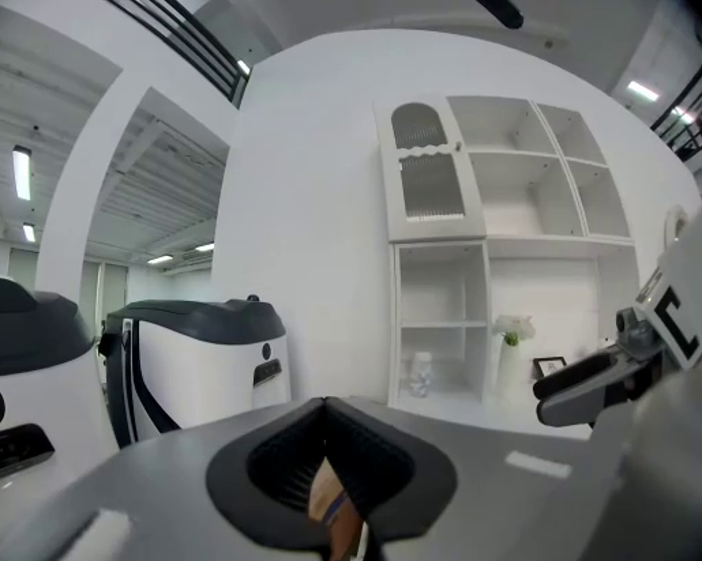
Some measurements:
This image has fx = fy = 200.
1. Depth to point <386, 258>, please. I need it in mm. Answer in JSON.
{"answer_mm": 879}
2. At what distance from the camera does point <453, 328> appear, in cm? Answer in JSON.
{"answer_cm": 77.4}
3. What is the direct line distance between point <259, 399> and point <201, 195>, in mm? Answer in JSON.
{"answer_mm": 2885}
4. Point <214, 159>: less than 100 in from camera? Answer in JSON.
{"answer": true}
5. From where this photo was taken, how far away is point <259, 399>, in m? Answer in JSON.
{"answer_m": 0.520}
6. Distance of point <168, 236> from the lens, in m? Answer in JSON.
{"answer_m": 3.193}
